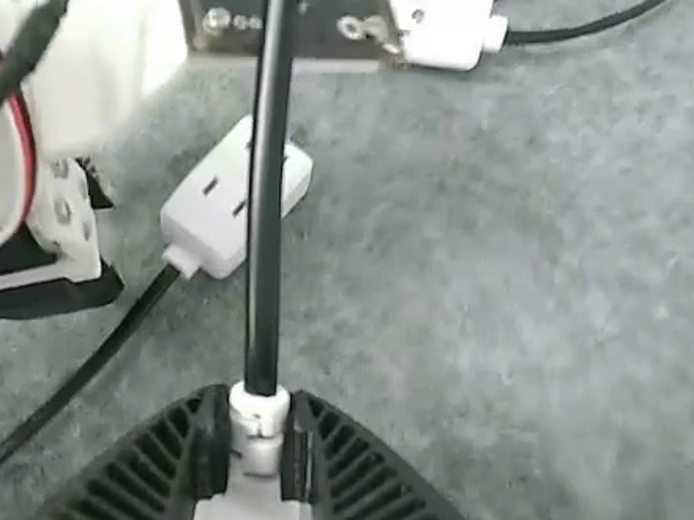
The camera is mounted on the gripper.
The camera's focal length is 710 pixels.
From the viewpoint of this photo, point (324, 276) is two hundred forty-four millimetres away.
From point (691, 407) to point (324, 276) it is one hundred twenty-nine millimetres.
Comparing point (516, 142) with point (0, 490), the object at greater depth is point (516, 142).
